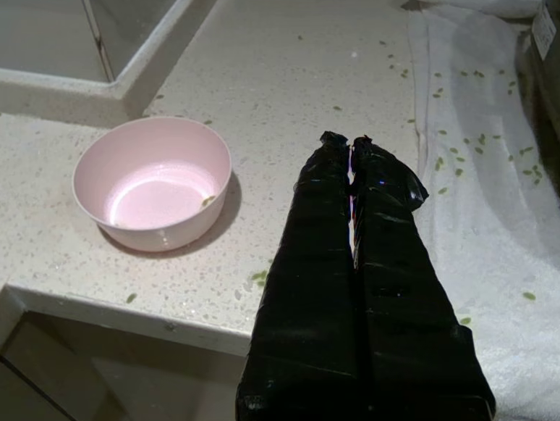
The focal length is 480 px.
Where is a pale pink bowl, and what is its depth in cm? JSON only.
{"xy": [152, 174], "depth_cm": 41.7}
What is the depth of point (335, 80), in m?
0.53
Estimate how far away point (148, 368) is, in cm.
43.0
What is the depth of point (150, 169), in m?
0.42
